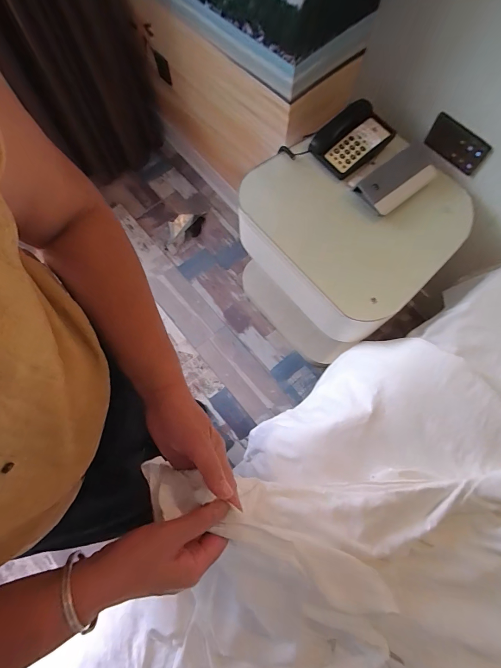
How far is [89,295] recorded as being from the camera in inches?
13.31

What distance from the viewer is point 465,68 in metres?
0.998

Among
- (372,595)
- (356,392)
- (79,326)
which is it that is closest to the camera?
(79,326)

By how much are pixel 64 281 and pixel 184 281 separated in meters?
1.168

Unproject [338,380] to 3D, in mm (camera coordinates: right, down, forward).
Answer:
(250, 135, 873)

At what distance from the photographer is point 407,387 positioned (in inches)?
29.16

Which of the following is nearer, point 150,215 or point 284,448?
point 284,448

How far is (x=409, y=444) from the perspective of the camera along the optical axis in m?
0.678

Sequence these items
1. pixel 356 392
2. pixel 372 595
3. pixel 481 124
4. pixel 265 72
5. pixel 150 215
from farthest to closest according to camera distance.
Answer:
pixel 150 215, pixel 481 124, pixel 265 72, pixel 356 392, pixel 372 595

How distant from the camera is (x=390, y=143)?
940mm

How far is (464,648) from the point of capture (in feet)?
1.749

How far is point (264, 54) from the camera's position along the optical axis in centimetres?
90.6

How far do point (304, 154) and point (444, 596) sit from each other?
112.6cm

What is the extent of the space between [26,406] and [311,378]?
1176mm

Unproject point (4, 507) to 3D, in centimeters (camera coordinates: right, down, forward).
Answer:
(-18.3, 13.0, 22.6)

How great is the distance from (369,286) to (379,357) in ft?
0.637

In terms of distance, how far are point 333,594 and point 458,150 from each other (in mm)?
1126

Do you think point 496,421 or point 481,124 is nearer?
point 496,421

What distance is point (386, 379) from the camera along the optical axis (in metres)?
0.771

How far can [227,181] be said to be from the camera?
5.080 feet

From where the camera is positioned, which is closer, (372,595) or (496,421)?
(372,595)

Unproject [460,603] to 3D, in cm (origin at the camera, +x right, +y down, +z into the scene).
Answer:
(39.8, 51.3, 55.7)

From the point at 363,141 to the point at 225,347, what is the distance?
0.871 m
